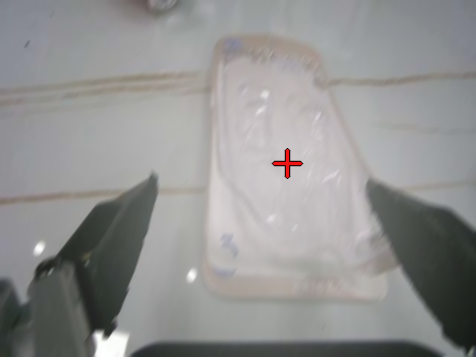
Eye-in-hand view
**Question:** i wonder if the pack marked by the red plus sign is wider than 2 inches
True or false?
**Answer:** True.

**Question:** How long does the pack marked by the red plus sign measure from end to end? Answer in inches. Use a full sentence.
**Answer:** Physically, the pack marked by the red plus sign is about 7.6 inches in length.

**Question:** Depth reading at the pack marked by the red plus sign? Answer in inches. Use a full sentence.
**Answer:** The z-distance from the camera to the pack marked by the red plus sign is 6.7 inches.

